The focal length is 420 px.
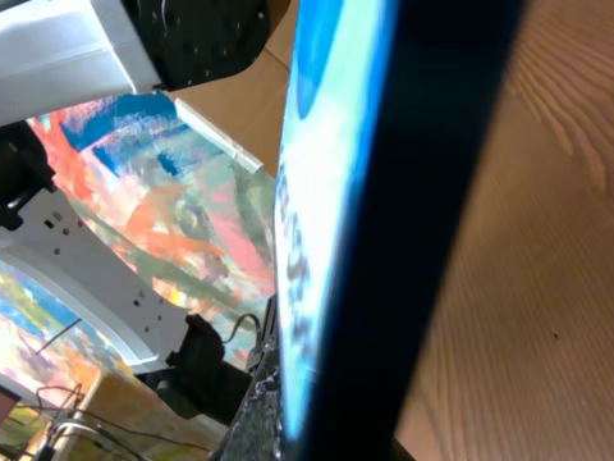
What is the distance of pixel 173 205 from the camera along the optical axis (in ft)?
3.338

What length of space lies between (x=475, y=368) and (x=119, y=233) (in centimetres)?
97.8

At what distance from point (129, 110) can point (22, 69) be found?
75.1 cm

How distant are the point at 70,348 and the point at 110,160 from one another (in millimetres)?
777

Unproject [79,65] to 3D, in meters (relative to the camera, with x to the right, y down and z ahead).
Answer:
(-0.113, -0.082, 0.200)

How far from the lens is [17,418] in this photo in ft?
5.098

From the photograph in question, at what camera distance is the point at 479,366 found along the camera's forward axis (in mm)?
323

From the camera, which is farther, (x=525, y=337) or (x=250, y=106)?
(x=250, y=106)

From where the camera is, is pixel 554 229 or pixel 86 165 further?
pixel 86 165

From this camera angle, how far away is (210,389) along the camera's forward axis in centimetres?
42.4

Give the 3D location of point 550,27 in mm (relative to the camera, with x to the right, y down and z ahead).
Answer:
(307, -256, 530)

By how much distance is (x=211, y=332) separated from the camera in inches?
17.45

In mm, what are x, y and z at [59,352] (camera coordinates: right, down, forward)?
(-852, 421, 1389)

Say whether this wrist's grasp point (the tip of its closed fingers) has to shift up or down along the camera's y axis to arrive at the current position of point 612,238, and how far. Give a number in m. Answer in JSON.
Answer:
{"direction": "up", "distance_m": 0.029}

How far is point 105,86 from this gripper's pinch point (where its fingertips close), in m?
0.183

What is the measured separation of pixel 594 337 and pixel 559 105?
0.262m

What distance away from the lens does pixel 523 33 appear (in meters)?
0.573

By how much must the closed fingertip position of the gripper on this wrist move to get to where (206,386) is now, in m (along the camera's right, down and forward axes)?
(-0.099, 0.125, 0.326)

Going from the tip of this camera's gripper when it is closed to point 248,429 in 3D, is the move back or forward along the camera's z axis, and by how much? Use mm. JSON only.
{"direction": "back", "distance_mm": 32}

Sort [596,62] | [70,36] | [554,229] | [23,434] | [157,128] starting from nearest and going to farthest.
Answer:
1. [70,36]
2. [554,229]
3. [596,62]
4. [157,128]
5. [23,434]

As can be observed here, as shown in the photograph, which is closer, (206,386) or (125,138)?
(206,386)

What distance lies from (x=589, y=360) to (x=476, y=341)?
8.4 centimetres

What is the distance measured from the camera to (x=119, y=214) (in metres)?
1.040

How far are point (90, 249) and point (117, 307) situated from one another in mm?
58

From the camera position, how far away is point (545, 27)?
0.538 m

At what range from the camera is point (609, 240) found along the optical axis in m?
0.301

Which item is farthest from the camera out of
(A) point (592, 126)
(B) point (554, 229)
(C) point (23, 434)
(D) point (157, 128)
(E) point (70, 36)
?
(C) point (23, 434)
